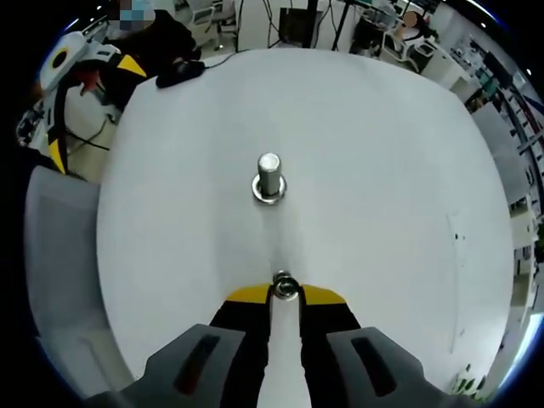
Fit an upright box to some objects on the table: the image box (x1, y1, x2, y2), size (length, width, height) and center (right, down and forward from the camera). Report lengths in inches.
1. silver metal bolt: [252, 153, 286, 205], [1.3, 1.0, 2.6], [-0.2, -0.7, 6.4] in

